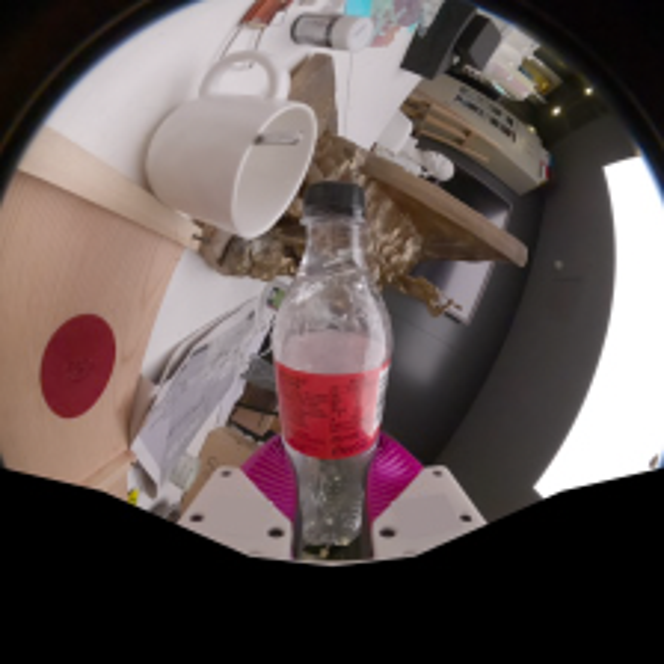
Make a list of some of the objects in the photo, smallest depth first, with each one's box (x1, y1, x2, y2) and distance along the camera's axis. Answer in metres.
white mug: [145, 50, 317, 240]; 0.087 m
crumpled brown paper: [202, 133, 459, 317]; 0.389 m
white printed paper: [133, 282, 279, 486]; 0.394 m
cardboard box: [181, 427, 258, 513]; 0.636 m

